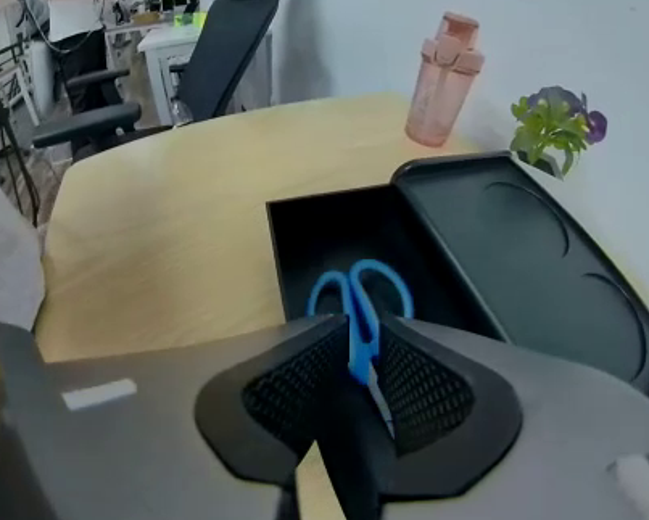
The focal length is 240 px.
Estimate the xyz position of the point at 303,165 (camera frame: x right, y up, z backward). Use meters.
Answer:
(-0.027, 0.112, -0.278)

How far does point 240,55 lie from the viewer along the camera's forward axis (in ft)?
1.602

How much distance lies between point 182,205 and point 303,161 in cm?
14.5

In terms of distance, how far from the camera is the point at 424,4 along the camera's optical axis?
271 millimetres

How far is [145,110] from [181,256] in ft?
10.330

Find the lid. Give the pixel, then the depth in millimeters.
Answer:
(538, 264), 131 millimeters

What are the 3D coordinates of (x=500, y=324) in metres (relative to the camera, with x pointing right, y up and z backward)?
(0.091, -0.039, -0.112)

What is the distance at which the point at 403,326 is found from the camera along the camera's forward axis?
101mm

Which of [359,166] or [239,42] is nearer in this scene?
[359,166]

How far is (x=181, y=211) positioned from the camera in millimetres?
229

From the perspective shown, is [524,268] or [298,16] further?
[298,16]

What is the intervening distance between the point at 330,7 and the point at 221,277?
2.566 ft

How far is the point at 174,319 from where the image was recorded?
177mm

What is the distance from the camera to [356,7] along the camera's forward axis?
400mm

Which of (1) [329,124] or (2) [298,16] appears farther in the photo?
(2) [298,16]

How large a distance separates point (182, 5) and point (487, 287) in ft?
19.133

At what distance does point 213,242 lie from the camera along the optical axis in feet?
0.701

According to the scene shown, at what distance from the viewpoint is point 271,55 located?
0.938 metres
